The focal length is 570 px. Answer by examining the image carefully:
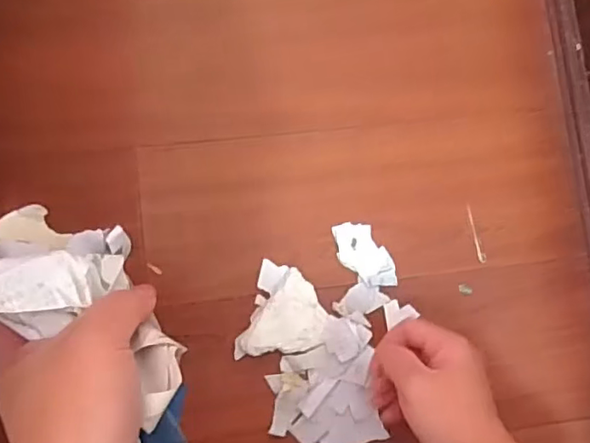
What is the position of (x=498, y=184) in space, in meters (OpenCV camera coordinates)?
(0.171, -0.031, 0.480)

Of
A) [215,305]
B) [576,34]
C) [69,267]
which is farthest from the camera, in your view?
[576,34]

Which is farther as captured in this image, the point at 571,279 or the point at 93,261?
the point at 571,279

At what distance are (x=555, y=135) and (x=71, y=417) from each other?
44.0cm

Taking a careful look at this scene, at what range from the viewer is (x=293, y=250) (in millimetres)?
462

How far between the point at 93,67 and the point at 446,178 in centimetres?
30.6

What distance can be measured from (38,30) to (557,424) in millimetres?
522

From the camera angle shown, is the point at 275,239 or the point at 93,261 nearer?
the point at 93,261

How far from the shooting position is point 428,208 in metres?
0.479

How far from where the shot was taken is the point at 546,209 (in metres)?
0.479

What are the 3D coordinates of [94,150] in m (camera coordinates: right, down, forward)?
(-0.156, -0.056, 0.445)

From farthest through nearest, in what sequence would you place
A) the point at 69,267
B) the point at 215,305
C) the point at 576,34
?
the point at 576,34 > the point at 215,305 > the point at 69,267

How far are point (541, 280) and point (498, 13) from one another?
23.4 centimetres

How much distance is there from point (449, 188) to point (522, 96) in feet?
0.342

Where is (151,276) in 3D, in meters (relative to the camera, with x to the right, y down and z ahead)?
(-0.111, 0.043, 0.441)

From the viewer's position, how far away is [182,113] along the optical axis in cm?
47.1

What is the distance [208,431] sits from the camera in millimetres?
426

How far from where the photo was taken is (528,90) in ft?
1.619

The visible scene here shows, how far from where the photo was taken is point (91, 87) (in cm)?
45.9

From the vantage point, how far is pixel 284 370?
0.447 meters

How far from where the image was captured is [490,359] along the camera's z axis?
1.526ft

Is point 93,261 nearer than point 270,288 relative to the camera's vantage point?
Yes
